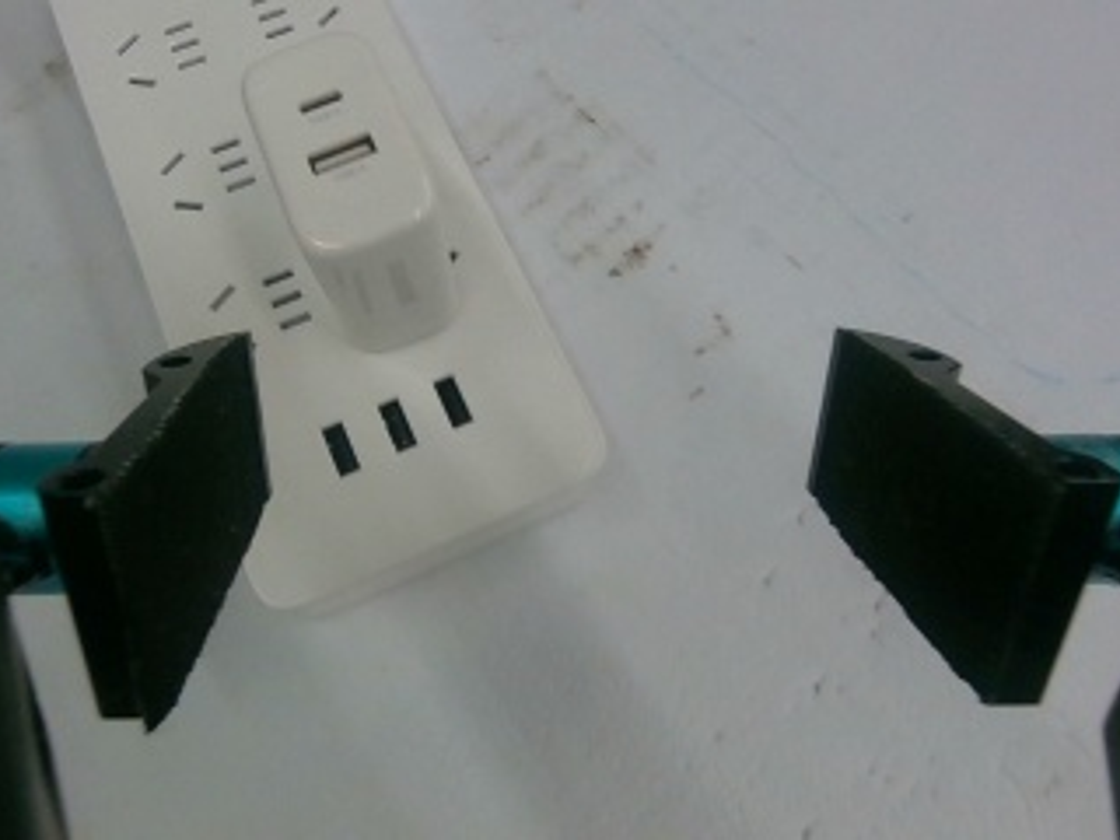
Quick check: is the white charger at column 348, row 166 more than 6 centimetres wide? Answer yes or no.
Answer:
No
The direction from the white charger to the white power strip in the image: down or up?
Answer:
down
